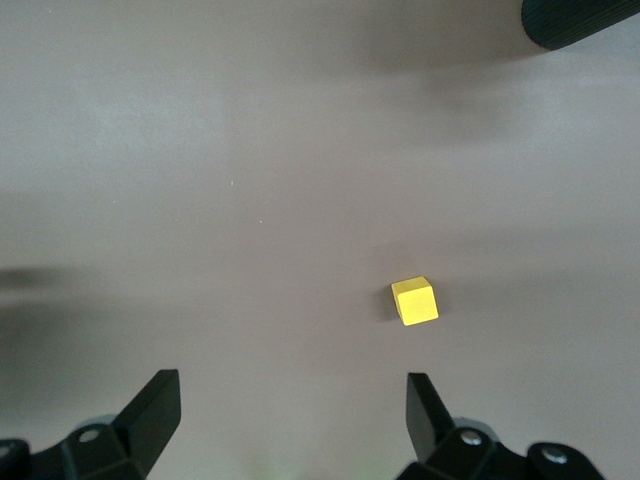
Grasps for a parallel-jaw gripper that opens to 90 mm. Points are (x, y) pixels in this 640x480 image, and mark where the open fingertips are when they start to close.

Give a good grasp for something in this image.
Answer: [[389, 304], [436, 293]]

